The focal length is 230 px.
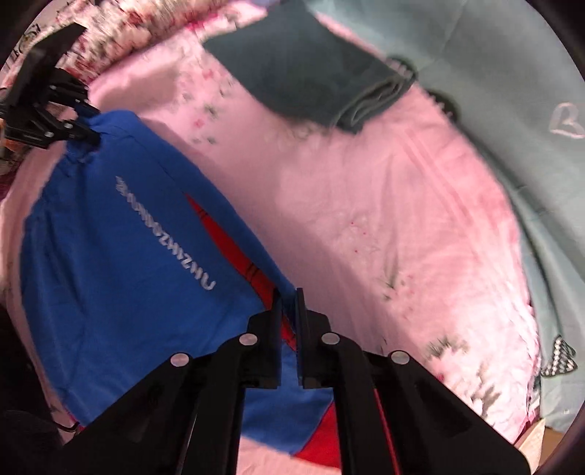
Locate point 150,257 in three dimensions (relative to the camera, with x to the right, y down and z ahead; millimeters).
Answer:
(-124, 17, 174)

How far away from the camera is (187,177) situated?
0.546 feet

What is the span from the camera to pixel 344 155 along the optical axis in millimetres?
218

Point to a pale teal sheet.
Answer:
[494,72]

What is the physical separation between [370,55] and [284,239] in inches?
9.60

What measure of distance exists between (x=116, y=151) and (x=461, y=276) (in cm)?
40.9

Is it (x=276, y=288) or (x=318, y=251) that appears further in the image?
(x=318, y=251)

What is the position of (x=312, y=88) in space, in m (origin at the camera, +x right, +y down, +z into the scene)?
(0.024, -0.155, 0.195)

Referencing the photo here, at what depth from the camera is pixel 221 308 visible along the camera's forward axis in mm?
171

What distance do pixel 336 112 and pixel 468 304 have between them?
0.857 feet

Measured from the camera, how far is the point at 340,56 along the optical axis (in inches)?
7.64

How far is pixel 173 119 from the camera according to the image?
0.219 m

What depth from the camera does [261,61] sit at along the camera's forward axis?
0.218 m

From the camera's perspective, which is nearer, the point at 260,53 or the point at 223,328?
the point at 223,328

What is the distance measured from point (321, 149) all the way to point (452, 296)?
216 mm

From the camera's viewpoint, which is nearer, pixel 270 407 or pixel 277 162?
pixel 270 407

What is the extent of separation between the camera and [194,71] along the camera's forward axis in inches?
9.20

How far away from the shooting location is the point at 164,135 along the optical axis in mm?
215
